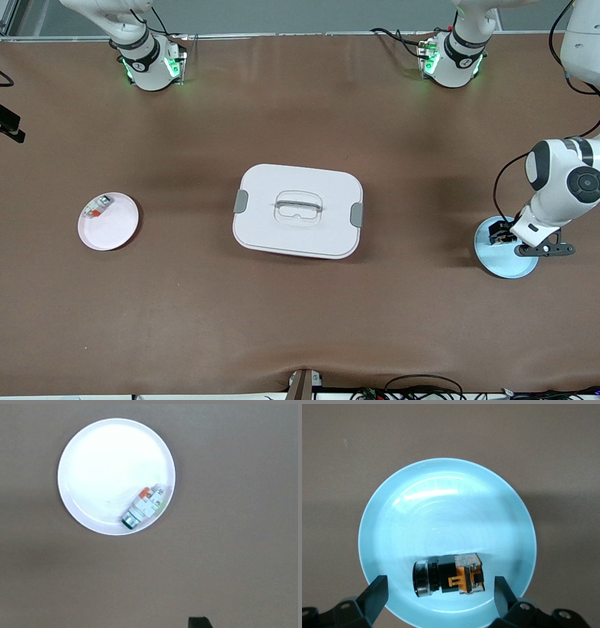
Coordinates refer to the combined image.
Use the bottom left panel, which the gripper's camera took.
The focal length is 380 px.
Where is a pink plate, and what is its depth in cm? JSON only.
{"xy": [109, 472], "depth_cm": 61.0}
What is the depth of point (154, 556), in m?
0.63
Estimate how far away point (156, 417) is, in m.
0.60
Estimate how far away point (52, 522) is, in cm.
62.1
